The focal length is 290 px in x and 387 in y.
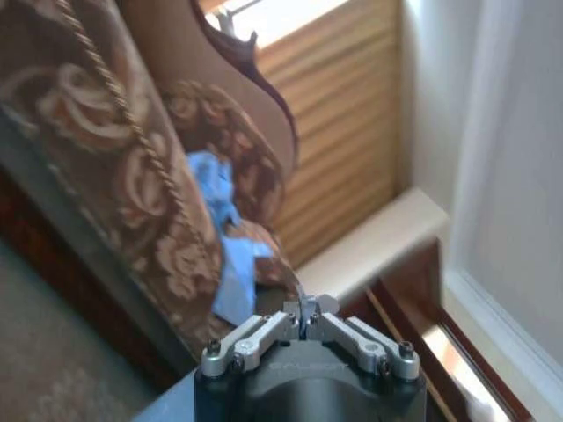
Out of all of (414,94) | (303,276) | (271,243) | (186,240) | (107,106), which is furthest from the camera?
(303,276)

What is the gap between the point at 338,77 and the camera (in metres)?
2.637

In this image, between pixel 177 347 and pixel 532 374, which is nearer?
pixel 177 347

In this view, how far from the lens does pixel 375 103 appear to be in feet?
9.620

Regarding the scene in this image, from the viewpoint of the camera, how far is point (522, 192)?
2239 mm

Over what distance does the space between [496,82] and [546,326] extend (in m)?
1.617

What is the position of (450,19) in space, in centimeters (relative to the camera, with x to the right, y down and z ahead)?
(127.8, -112.7, 220.6)

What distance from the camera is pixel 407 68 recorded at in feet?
9.054

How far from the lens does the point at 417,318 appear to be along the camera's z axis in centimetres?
292.0

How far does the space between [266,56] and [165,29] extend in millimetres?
1104

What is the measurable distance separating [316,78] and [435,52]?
101.1cm

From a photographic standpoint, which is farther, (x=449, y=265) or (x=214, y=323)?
(x=449, y=265)

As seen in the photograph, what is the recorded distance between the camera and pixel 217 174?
46.93 inches

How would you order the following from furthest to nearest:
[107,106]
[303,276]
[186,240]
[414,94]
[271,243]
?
[303,276] → [414,94] → [271,243] → [186,240] → [107,106]

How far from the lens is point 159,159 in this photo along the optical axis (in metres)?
0.658

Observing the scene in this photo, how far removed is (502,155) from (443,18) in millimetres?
948

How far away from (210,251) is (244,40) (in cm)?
111.5

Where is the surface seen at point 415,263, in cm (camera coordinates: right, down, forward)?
(120.6, 34.4, 265.4)

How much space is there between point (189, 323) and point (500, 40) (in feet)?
8.011

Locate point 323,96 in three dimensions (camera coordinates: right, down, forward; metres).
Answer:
(0.348, -0.819, 2.658)

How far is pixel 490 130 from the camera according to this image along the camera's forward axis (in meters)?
2.326

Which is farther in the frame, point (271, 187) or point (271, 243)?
point (271, 187)

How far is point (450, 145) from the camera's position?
258.2cm
